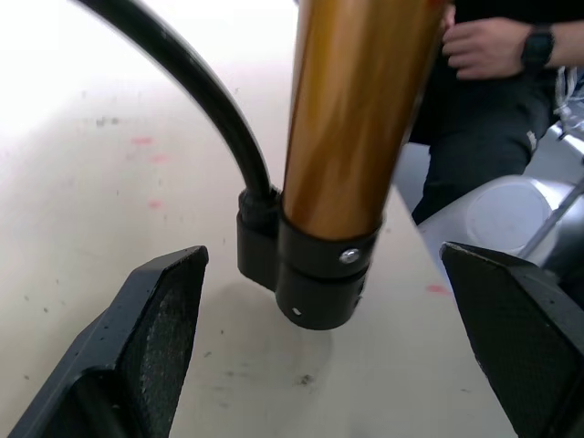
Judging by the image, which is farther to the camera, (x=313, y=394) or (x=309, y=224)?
(x=313, y=394)

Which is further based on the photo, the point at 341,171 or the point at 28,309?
the point at 28,309

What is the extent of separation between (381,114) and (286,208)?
34mm

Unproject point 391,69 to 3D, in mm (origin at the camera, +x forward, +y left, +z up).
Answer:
(66, -19, 28)

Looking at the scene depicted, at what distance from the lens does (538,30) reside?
0.565 meters

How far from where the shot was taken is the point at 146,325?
2.48 inches

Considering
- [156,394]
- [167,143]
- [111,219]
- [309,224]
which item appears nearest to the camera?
[156,394]

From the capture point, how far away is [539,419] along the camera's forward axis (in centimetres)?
6.6

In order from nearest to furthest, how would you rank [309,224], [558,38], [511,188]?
[309,224] → [511,188] → [558,38]

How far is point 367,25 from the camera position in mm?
62

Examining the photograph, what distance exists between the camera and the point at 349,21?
0.205 ft

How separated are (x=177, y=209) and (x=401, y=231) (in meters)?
0.101

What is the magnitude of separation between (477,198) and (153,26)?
0.316 m

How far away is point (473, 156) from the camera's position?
1.998 ft

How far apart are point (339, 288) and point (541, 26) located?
70.1 centimetres

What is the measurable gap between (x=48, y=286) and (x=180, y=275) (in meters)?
0.079

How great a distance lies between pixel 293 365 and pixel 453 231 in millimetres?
269

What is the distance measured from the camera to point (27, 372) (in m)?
0.108

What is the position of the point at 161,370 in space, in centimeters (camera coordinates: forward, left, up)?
(6.8, 2.4, -2.9)

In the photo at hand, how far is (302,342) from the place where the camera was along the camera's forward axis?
0.392ft

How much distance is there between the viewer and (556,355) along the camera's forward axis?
6.2 centimetres

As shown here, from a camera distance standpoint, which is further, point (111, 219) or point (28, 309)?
point (111, 219)

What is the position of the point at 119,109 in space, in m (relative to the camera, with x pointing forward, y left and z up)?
(0.213, 0.101, 0.065)
